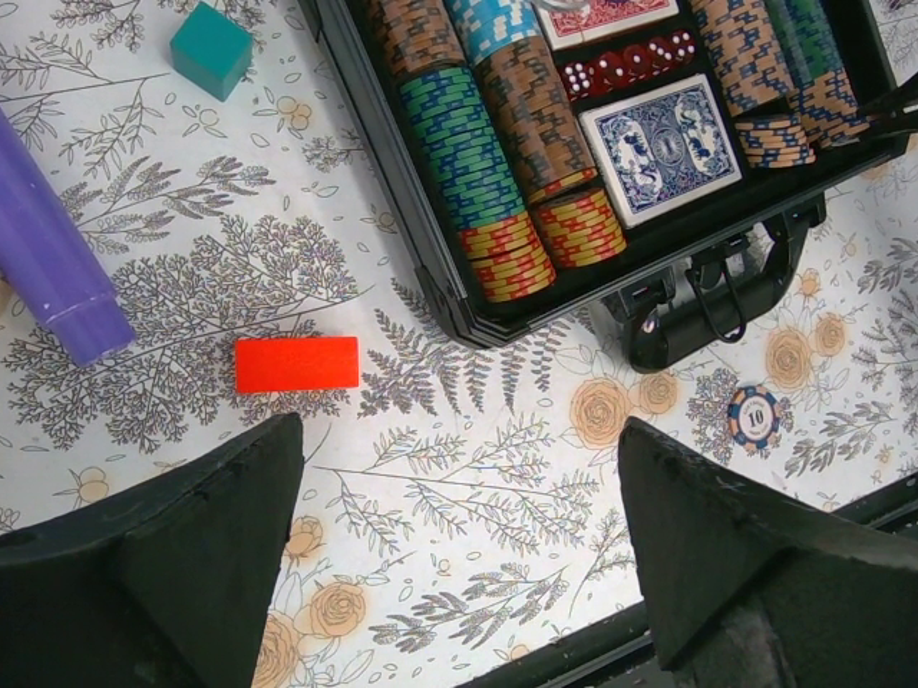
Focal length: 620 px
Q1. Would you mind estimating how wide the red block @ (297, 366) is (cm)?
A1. 2.5 cm

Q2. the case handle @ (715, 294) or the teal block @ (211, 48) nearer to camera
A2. the teal block

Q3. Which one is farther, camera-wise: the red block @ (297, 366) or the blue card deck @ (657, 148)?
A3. the blue card deck

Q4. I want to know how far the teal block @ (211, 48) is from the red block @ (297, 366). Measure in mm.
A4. 142 mm

